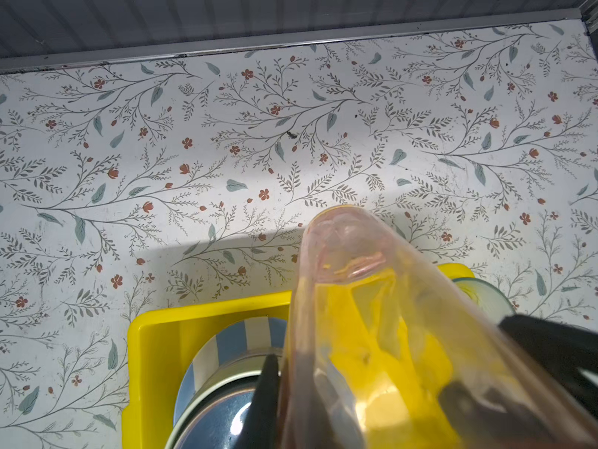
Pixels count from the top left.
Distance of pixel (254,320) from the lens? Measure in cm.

29.9cm.

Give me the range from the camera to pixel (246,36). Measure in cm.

44.7cm.

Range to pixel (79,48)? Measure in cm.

41.4cm.

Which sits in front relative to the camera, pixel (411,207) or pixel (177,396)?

Pixel (177,396).

